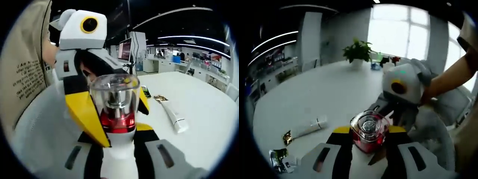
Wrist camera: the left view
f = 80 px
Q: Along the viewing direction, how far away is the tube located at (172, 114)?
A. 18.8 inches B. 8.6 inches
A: B
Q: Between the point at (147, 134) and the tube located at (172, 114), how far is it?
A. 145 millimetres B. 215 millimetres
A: B
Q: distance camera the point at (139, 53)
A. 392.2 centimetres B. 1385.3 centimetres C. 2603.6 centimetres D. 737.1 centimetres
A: A
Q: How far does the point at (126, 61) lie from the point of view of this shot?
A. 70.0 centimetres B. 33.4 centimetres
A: A
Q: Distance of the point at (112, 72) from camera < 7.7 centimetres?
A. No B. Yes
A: A
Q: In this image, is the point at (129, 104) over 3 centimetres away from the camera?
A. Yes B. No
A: A
